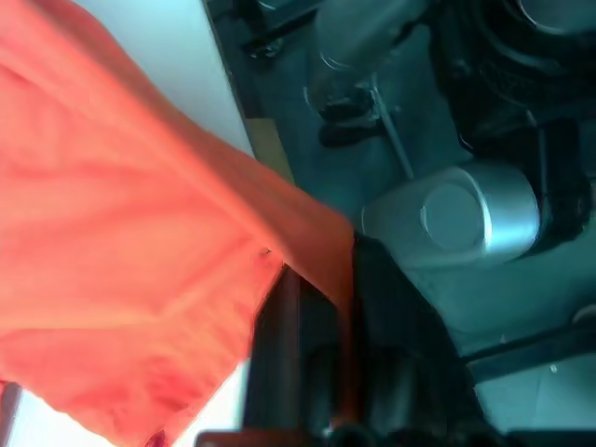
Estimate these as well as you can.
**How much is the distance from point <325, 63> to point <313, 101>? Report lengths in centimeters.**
Approx. 17.0 cm

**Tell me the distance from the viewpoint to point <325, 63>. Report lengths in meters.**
Approx. 0.486 m

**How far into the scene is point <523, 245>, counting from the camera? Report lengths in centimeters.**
Approx. 28.8 cm

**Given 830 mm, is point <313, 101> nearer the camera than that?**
Yep

